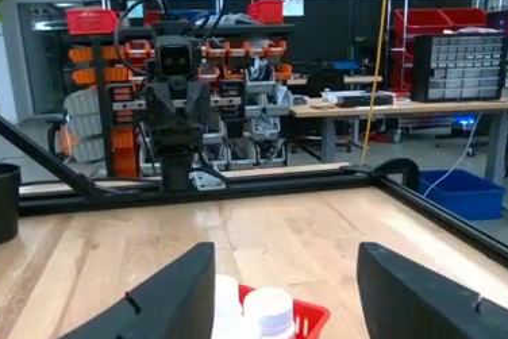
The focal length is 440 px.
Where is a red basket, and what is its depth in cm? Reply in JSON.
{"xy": [265, 8], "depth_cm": 222.2}
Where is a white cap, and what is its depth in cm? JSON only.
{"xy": [269, 303], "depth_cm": 31.6}
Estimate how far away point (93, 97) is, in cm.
263.2
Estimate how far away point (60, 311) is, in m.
0.440
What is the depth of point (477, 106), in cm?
237.0
